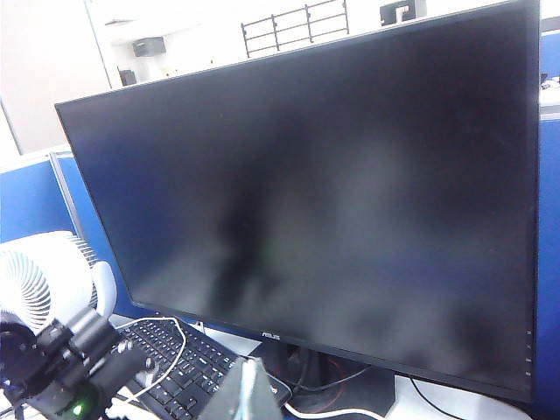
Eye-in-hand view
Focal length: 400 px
How far back from the lens is the monitor at pixel (332, 184)?
[A] 0.94 meters
[B] 0.22 meters
[C] 0.58 meters
[D] 0.36 meters
[D] 0.36 meters

From where this photo was taken, how far away is the spot at pixel (269, 44)?
[A] 2.80 meters
[B] 5.22 meters
[B] 5.22 meters

How far away from the viewer does the spot at pixel (409, 246) sit?
[A] 0.57 meters
[B] 0.35 meters
[B] 0.35 meters

So how far away from us is the spot at pixel (399, 178) in this picture?
[A] 0.63 meters
[B] 0.33 meters
[C] 1.23 meters
[B] 0.33 meters

Give me the direct distance from the spot at pixel (329, 80) to the monitor at pixel (332, 184).
[A] 0.05 meters
[B] 0.09 meters
[B] 0.09 meters

How far is the spot at pixel (329, 80) from me, looking through this camera?
[A] 0.16 meters
[B] 0.08 meters
[C] 0.32 meters
[C] 0.32 meters

So how far away from us is the spot at pixel (290, 40) in this picture?
[A] 9.09 meters
[B] 16.16 meters
[C] 2.87 meters
[D] 5.11 meters
[D] 5.11 meters

Is the spot at pixel (260, 80) located more distant from the camera compared to the spot at pixel (80, 61)?
[A] Yes
[B] No
[B] No

